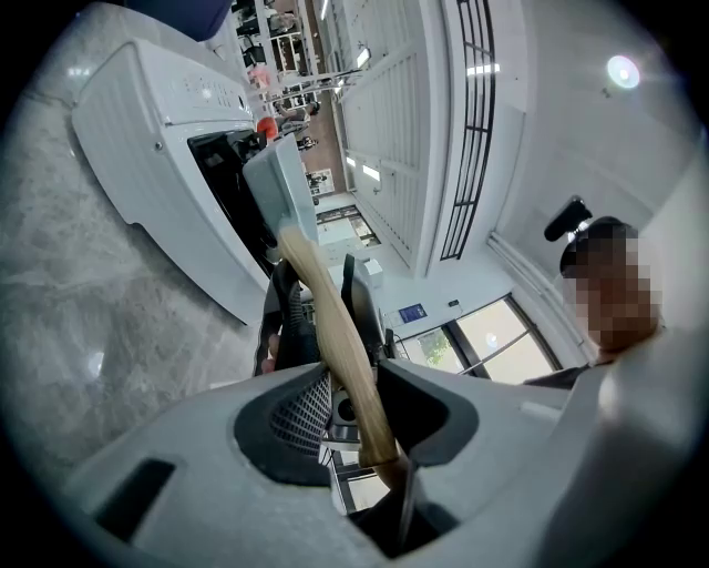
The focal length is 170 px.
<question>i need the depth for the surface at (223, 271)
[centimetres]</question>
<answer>13.5 cm from the camera.</answer>
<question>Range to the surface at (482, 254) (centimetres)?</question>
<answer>It's roughly 343.4 cm from the lens.</answer>
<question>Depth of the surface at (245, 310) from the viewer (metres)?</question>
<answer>It's 0.183 m away.</answer>
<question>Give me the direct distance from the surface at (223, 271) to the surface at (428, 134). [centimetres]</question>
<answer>It's about 240.1 cm.</answer>
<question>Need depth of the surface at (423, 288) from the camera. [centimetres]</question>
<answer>Close to 305.8 cm.</answer>
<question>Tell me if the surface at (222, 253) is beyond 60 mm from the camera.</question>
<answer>Yes</answer>
